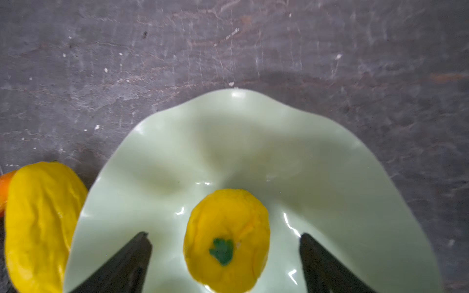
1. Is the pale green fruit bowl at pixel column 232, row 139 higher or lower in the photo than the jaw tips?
higher
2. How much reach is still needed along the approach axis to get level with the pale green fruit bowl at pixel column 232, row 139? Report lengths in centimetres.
~5.7cm
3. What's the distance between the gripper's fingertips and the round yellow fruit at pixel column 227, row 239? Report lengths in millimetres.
~6mm
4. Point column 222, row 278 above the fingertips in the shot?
no
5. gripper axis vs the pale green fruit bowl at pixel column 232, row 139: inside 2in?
yes
